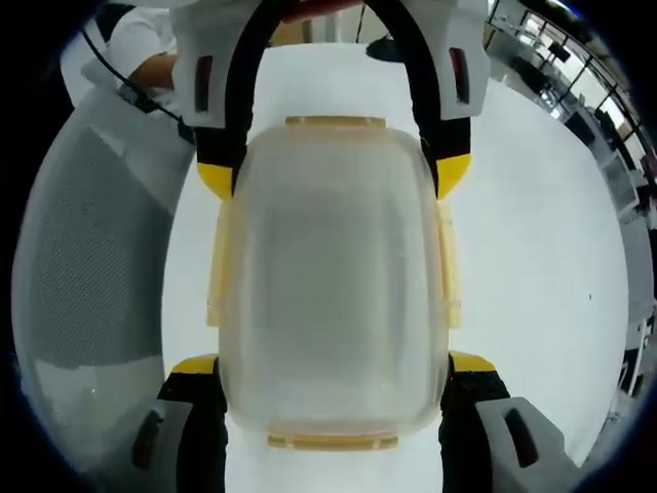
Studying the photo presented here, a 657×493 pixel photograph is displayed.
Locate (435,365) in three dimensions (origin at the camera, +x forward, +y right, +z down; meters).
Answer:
(0.098, 0.057, 0.061)

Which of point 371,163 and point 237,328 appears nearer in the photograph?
point 237,328

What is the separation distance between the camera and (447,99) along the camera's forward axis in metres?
0.059

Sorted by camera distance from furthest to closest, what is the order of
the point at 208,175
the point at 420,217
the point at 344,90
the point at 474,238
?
the point at 344,90 → the point at 474,238 → the point at 420,217 → the point at 208,175

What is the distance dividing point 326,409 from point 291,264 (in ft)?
0.271

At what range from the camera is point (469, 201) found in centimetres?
18.5

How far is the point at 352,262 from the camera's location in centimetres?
12.0

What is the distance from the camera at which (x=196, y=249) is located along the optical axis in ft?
0.563

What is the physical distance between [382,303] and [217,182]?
0.115m

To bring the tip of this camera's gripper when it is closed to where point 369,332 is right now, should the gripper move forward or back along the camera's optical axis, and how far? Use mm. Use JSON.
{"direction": "back", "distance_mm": 19}

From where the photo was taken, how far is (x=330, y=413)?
0.092 metres

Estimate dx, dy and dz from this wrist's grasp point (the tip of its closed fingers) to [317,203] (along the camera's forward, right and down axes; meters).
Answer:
(0.001, -0.020, -0.085)

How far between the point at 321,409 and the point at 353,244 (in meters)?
0.093

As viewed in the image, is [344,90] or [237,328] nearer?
[237,328]

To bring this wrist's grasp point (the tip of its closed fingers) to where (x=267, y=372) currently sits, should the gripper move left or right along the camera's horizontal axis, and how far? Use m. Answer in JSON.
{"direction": "left", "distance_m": 0.045}

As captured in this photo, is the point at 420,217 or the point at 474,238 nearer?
the point at 420,217

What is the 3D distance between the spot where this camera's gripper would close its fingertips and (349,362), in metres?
0.024

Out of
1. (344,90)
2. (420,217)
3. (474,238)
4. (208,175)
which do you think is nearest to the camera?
(208,175)

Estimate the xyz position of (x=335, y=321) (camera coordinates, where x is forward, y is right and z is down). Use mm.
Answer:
(111, 2, 36)

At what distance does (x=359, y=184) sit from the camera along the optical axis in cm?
13.1

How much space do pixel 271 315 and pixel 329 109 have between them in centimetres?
22.7

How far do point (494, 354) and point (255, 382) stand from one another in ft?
0.669

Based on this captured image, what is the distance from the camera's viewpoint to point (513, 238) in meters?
0.176

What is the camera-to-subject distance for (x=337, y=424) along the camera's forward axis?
88mm

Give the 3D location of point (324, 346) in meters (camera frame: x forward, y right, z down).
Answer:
(0.106, -0.004, 0.049)

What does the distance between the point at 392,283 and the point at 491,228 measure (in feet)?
0.489

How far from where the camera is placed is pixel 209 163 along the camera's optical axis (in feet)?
0.312
